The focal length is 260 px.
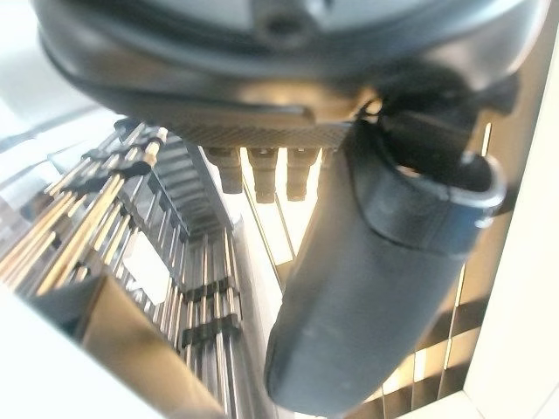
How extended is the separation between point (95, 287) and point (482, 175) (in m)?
0.09

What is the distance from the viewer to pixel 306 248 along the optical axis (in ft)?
0.21

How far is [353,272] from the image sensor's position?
0.182 feet

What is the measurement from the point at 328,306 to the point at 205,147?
62 mm

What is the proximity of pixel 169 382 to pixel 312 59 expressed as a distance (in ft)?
0.28

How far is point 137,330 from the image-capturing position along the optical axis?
2.71 inches

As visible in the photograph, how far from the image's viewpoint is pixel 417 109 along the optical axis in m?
0.05

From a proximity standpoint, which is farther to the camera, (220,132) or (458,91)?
(220,132)

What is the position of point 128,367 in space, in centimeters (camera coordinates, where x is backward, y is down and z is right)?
(-6.2, 3.4, -3.8)

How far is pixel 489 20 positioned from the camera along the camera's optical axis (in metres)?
0.04

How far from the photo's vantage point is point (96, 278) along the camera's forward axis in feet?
0.21

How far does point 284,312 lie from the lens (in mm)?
74

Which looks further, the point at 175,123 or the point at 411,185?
the point at 175,123

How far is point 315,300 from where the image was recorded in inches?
2.48

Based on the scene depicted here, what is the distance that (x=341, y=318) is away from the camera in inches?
2.45

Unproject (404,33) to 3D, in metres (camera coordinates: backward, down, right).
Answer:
(-0.043, -0.031, 0.018)

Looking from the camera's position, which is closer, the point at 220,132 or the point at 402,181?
the point at 402,181

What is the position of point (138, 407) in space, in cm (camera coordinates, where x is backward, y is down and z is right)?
(-7.7, 5.4, -4.5)

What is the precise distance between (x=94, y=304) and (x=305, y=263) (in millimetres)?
50

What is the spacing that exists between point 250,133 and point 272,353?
0.07 m

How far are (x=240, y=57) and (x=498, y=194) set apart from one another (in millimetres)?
53
